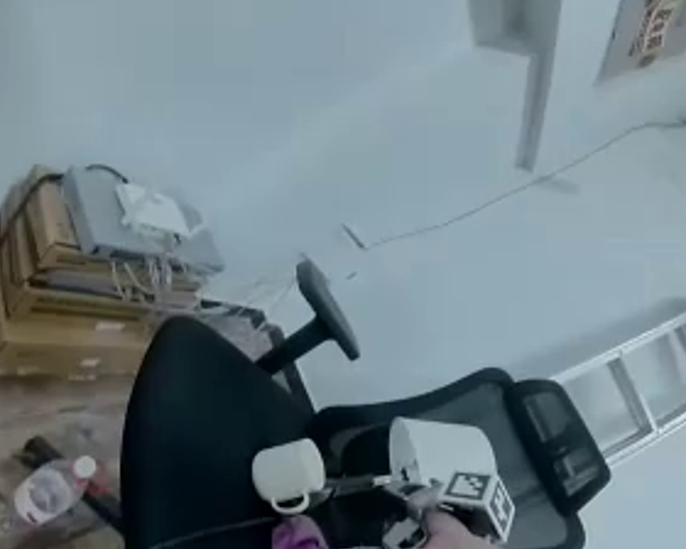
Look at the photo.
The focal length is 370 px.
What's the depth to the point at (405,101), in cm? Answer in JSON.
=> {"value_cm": 107.1}
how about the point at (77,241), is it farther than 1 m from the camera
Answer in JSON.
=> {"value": false}
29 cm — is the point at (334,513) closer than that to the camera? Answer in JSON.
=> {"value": false}
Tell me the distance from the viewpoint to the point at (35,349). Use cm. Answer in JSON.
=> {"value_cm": 69.2}
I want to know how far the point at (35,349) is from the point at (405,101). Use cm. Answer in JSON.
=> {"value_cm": 113.1}
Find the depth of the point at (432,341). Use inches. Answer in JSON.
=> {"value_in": 58.4}
